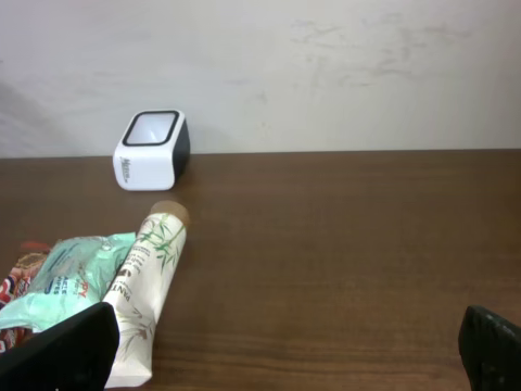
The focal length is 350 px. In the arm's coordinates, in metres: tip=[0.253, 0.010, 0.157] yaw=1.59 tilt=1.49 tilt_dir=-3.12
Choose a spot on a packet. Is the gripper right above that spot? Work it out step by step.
Packet: pixel (74, 278)
Where the gripper would land: below the picture
Offset right in the picture ≈ -0.191 m
Offset up in the picture ≈ 0.161 m
Picture right, in the arm's axes = (cos(yaw), sin(yaw)) = (cos(1.59), sin(1.59)) = (-0.019, 1.000)
Picture up, in the arm's axes = (-sin(yaw), cos(yaw)) = (-1.000, -0.019)
Move = offset right × picture right + offset up × picture up = -0.191 × (-0.019, 1.000) + 0.161 × (-1.000, -0.019) = (-0.157, -0.194) m
Goal = tip + move = (0.253, 0.010) + (-0.157, -0.194) = (0.096, -0.184) m
Length of the move = √((-0.157)² + (-0.194)²) = 0.250 m
Lined up (within 0.02 m)? 0.250 ≥ 0.02, so no
